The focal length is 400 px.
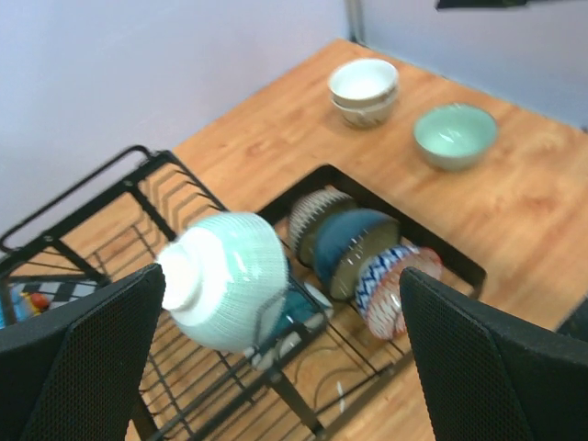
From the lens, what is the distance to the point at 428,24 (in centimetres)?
78.9

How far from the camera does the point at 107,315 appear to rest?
0.100m

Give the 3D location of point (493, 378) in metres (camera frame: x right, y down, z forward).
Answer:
(0.042, 0.033, 0.083)

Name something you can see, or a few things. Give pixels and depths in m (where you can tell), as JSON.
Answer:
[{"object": "teal bowl", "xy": [305, 310]}, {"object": "ribbed mint-and-white bowl", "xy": [228, 278], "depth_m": 0.266}]

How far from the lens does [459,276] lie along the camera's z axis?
1.632 feet

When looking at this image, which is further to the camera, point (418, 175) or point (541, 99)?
point (541, 99)

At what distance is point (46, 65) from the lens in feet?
2.003

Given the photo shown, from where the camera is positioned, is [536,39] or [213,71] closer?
[536,39]

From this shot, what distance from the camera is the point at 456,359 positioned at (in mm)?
101

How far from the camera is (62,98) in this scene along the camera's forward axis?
65.0 cm

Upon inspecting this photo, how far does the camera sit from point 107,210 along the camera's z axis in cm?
75.2

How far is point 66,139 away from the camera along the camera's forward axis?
2.249 ft

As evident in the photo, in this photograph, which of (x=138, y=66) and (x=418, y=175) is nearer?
(x=418, y=175)

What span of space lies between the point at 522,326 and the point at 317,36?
93.1 cm

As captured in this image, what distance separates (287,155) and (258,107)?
0.576ft

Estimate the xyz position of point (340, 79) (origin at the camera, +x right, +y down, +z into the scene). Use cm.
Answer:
(8.2, -25.0, 70.9)

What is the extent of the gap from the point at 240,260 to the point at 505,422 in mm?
210

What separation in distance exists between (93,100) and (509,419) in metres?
0.762
